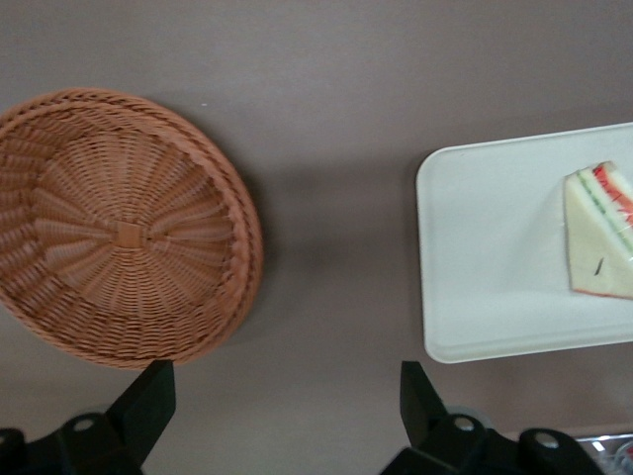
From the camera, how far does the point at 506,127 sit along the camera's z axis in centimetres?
39.5

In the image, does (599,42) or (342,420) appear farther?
(342,420)

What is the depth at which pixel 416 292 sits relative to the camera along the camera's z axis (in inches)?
18.01

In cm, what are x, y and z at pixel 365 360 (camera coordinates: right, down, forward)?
(5.9, 15.1, 49.0)

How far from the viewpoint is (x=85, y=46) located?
368 mm

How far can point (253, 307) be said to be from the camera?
0.462 m

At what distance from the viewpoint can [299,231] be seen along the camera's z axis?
43.0 centimetres

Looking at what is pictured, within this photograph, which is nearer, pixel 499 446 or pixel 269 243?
pixel 499 446

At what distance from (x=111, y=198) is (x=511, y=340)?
0.500 m

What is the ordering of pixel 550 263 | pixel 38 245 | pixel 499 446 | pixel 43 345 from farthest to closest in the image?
1. pixel 43 345
2. pixel 550 263
3. pixel 38 245
4. pixel 499 446

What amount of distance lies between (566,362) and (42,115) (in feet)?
2.111

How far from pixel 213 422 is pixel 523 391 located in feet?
1.377

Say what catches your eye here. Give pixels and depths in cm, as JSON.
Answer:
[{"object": "reddish-brown woven basket", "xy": [130, 228], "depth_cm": 41.8}, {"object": "sandwich", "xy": [600, 237], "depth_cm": 43.5}, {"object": "cream tray", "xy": [485, 248], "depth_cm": 43.9}]

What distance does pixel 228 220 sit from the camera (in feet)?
1.336

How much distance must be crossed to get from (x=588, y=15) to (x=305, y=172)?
0.308 metres

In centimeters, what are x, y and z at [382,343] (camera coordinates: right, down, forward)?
(7.9, 12.7, 48.1)

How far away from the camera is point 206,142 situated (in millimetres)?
340

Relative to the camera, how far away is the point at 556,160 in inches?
16.00
